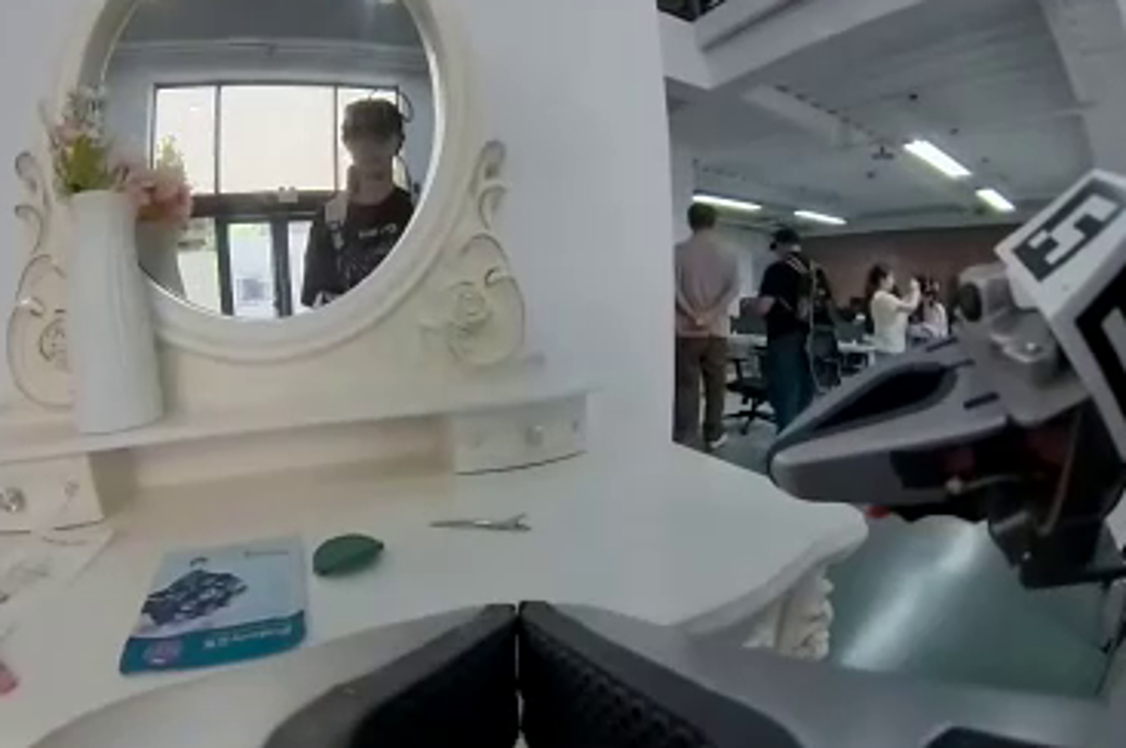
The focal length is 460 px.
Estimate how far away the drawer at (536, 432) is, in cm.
56.7
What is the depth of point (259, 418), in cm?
43.9
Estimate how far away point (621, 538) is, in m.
0.376
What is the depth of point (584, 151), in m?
0.671
